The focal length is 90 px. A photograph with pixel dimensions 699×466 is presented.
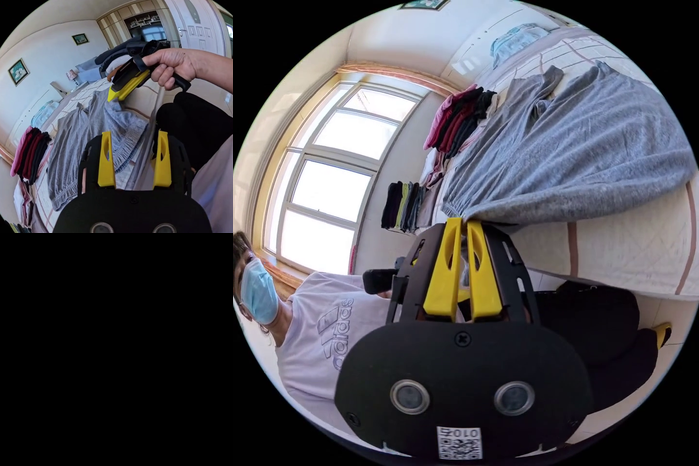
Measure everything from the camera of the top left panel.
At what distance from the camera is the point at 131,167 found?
9.78 inches

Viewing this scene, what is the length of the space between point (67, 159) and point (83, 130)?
0.134 m

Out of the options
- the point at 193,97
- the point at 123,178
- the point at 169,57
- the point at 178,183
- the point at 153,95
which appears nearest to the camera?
the point at 178,183

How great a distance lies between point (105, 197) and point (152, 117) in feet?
1.269

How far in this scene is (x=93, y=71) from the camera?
2.125 m

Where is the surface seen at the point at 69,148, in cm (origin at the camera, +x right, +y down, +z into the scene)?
(-20.2, 12.6, 32.7)

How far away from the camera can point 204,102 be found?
0.245 metres

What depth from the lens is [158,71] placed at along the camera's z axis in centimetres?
16.5

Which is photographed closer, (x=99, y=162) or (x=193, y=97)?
(x=99, y=162)

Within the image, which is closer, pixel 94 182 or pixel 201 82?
pixel 94 182

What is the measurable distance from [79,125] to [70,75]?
8.291 feet

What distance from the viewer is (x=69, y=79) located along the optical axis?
2341 mm

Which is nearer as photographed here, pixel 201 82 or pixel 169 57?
pixel 169 57

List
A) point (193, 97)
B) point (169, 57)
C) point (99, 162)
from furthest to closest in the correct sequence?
1. point (193, 97)
2. point (169, 57)
3. point (99, 162)

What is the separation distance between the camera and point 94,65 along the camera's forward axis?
2.699 meters

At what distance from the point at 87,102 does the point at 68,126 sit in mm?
277

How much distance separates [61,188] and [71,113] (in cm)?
54.6

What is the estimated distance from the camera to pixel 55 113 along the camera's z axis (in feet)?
4.121

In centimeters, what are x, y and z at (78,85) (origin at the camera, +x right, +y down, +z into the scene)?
(-121.5, -99.5, 257.8)

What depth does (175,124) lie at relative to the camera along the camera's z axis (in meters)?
0.278

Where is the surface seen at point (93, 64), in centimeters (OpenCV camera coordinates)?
(-80.1, -175.0, 269.8)

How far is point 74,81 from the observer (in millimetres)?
2545

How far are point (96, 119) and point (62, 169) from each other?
25.5 centimetres
